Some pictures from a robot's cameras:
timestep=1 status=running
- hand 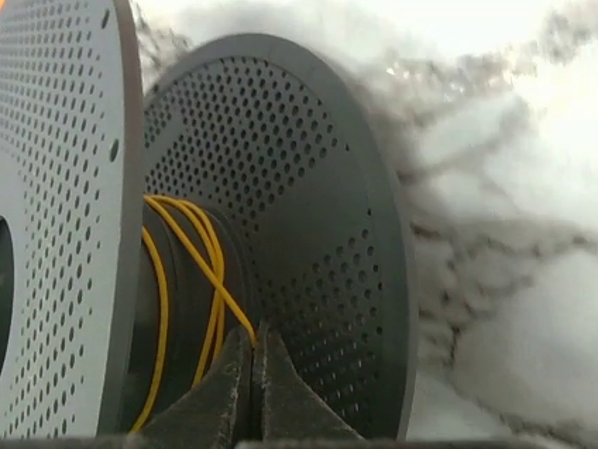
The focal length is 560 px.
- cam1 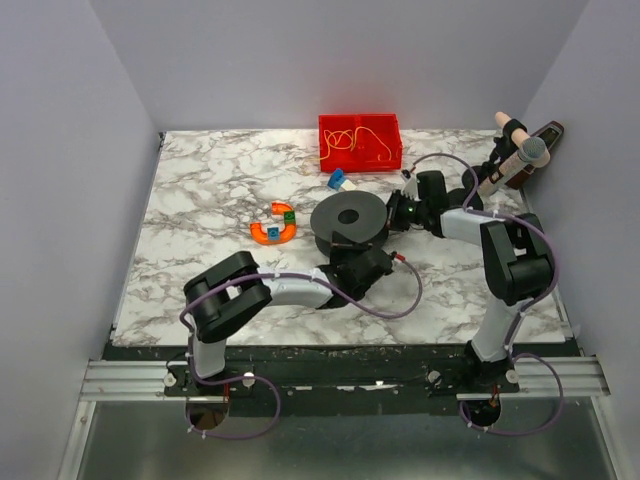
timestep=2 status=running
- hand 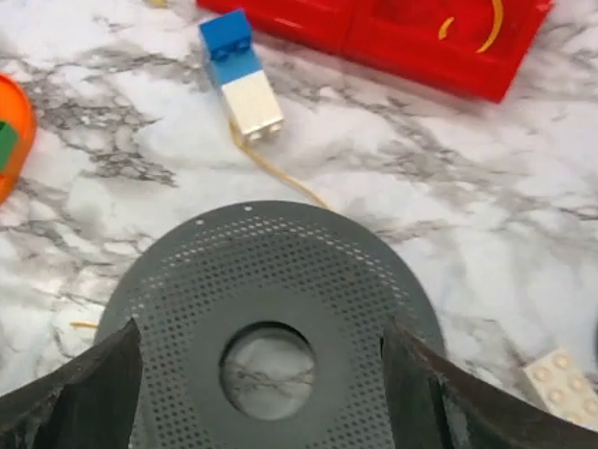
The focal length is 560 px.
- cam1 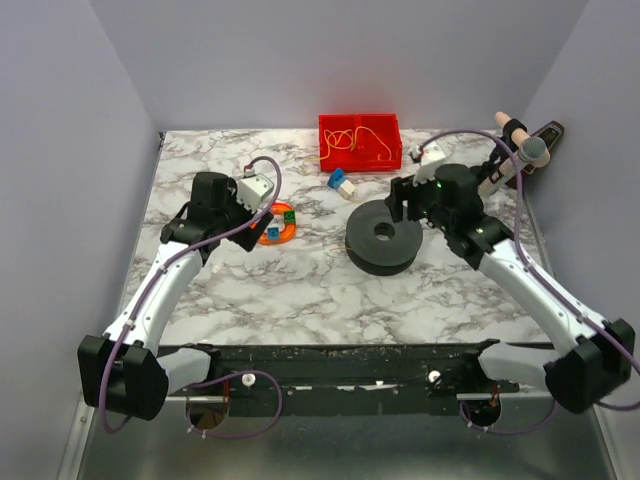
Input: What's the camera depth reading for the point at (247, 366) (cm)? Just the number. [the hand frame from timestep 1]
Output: 11.4
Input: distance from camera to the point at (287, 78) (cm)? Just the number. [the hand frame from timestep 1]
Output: 17.0
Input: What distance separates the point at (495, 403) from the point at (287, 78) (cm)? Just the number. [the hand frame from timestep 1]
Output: 11.0
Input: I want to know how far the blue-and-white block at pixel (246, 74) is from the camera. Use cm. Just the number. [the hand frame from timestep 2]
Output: 39.7
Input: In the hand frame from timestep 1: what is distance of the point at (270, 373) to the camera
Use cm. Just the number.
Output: 10.7
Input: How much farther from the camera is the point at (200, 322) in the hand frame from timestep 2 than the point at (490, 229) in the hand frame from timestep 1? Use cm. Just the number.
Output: 16.7
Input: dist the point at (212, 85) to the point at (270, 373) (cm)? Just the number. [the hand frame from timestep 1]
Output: 11.9
